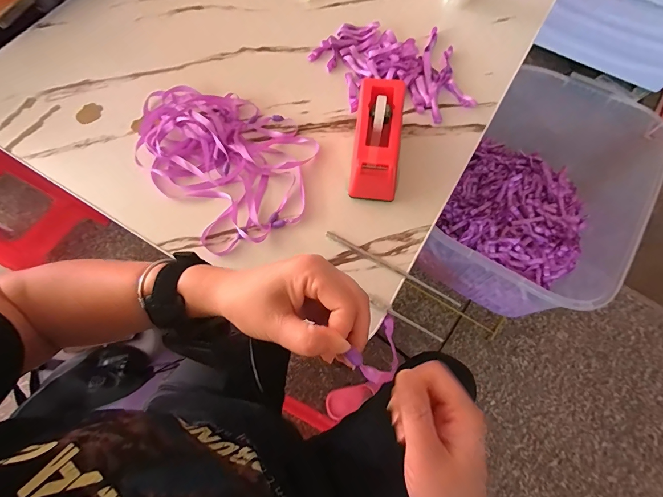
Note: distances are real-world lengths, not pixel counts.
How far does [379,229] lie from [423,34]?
0.402 metres

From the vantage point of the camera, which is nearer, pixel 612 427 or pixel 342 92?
pixel 342 92

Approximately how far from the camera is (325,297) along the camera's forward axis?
214 millimetres

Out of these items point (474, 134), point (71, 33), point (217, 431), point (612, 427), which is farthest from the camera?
point (612, 427)

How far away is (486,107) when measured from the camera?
502mm

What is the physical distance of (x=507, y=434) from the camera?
965 mm

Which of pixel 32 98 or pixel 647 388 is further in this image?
pixel 647 388

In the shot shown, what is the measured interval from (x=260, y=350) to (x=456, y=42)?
0.605 metres

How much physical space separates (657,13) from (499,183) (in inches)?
44.01

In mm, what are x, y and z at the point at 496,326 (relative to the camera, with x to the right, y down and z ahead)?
(544, 255, 1085)

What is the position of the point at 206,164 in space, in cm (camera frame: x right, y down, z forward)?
(-18.0, -12.1, 47.4)

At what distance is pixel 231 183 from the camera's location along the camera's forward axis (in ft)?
1.522

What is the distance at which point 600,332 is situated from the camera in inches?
42.53

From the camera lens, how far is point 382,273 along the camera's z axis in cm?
40.5

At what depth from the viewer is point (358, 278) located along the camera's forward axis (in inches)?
16.02

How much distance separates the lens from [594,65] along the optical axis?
1.385 meters

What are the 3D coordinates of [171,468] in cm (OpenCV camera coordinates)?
(-10.5, 14.5, 21.8)

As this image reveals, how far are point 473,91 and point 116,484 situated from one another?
61.9 centimetres

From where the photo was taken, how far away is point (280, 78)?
54.0 cm

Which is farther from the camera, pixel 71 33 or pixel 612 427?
pixel 612 427

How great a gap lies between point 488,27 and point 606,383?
1.088 m

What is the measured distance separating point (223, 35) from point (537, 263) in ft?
2.467

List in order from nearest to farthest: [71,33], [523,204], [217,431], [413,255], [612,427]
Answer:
[217,431] < [413,255] < [71,33] < [523,204] < [612,427]
